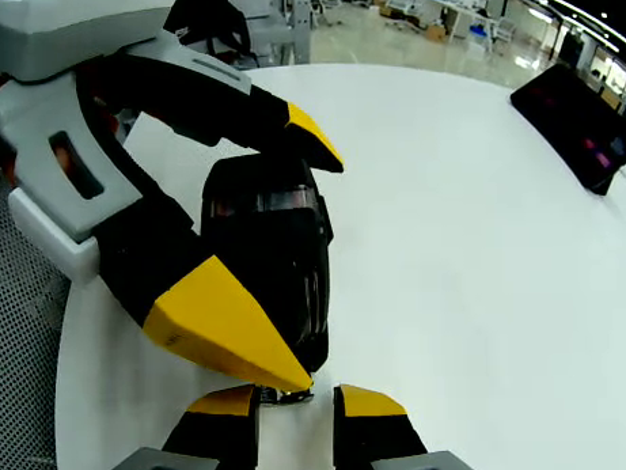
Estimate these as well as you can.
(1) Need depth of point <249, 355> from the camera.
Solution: Somewhere near 73mm.
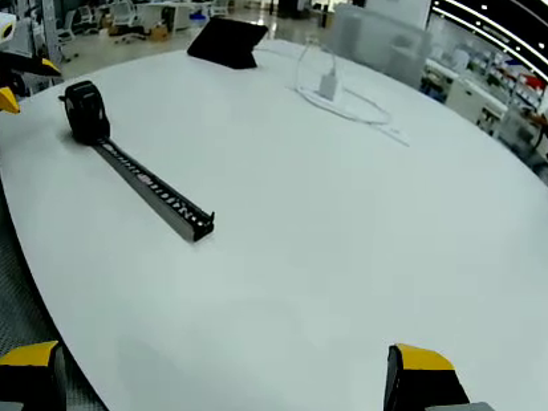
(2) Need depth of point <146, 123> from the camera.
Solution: Somewhere near 381mm.
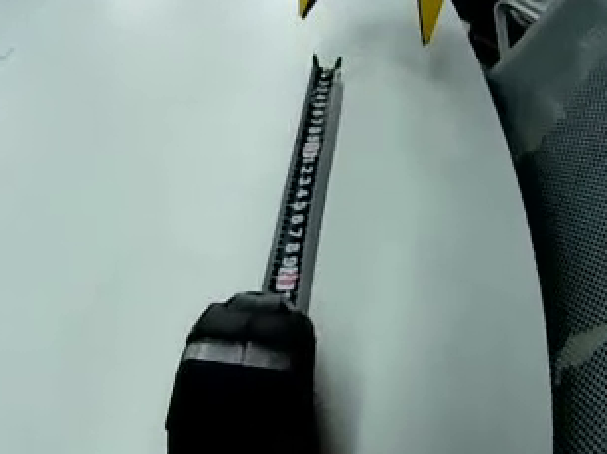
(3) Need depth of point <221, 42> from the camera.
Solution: Somewhere near 401mm.
